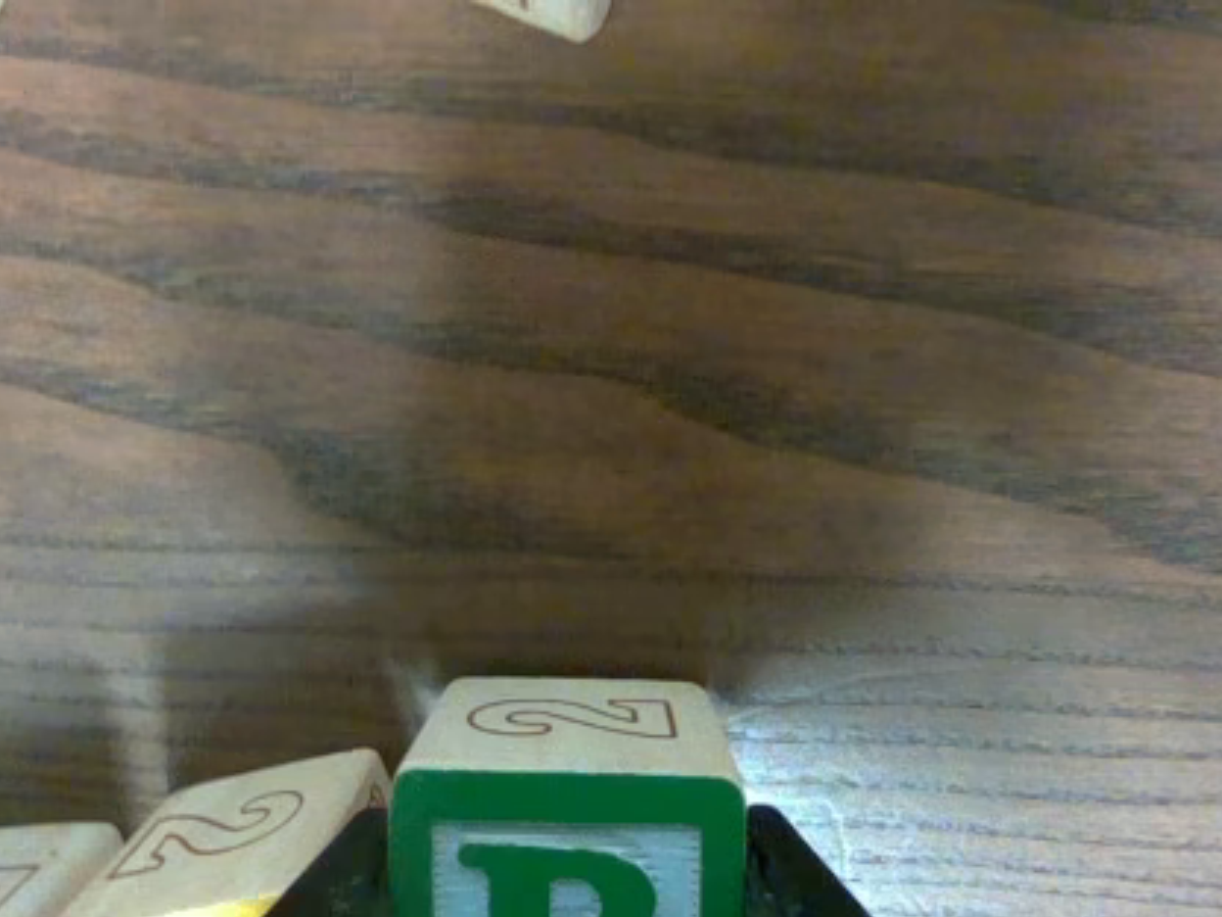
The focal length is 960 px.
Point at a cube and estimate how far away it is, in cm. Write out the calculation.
Position in the image: (571, 789)
Edge pixels: (392, 868), (744, 868)
Apparent size = 744 - 392 = 352 px
Real size ≈ 2.9 cm
Distance = focal length × real size / apparent size = 960 × 2.9 / 352 = 7.9 cm
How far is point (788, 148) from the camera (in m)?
0.098
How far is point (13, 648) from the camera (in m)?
0.118
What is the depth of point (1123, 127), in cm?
9.5
